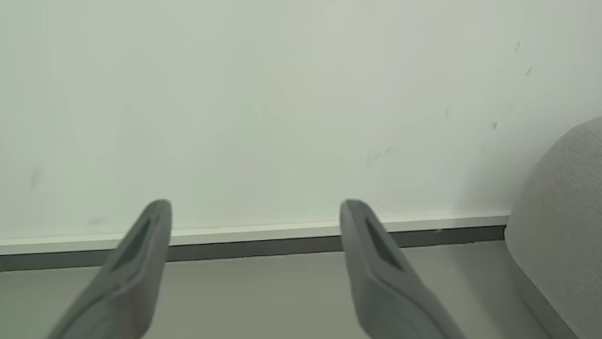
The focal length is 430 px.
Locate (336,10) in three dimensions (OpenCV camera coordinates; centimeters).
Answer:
(4.9, -21.9, 60.2)

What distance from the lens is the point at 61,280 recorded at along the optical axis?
2.239 feet

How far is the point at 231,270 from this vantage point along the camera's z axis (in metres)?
0.75

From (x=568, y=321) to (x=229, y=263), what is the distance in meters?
0.52

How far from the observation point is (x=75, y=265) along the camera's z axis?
70.4cm

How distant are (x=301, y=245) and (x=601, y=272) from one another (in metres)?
0.44

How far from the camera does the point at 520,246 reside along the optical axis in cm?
65.9

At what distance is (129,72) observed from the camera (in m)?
0.58

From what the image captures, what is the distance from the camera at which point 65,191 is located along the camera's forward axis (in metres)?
0.65

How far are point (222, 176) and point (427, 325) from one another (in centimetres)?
63.0

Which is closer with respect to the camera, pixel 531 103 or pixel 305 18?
pixel 305 18

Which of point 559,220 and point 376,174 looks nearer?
point 559,220

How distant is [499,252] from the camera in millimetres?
833

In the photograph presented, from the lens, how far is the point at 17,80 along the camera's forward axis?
554 mm

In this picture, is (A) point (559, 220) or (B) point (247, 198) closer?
(A) point (559, 220)

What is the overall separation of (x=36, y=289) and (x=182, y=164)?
1.113 ft

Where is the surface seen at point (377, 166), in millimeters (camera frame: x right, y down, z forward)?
(130, -5, 738)

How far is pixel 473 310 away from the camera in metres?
0.72

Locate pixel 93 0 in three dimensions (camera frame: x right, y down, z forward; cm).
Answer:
(-26.9, -22.1, 53.0)

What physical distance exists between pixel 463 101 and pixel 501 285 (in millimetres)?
331

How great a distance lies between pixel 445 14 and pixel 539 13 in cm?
14.8
